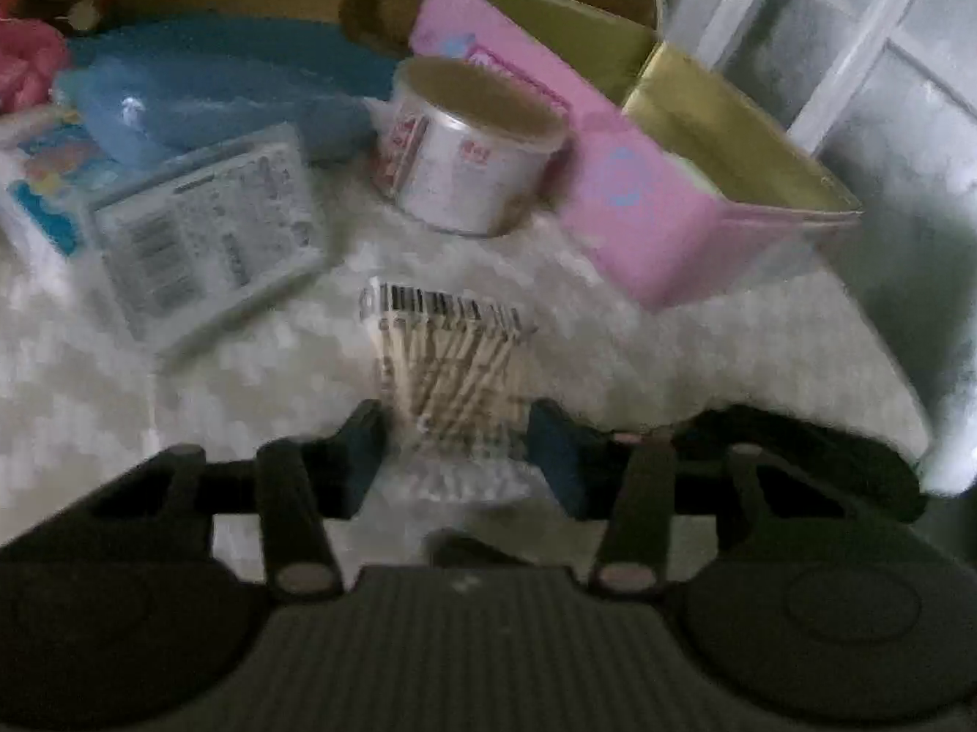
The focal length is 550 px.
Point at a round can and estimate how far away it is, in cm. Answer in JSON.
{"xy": [466, 151], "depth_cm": 22.1}
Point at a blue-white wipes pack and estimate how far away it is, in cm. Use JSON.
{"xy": [47, 193], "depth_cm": 13.1}
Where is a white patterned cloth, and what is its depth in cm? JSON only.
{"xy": [12, 385], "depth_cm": 11.9}
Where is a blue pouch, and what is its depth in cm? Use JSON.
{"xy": [217, 92], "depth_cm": 16.7}
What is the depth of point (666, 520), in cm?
7.0
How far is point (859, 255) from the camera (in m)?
0.484
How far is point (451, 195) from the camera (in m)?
0.235
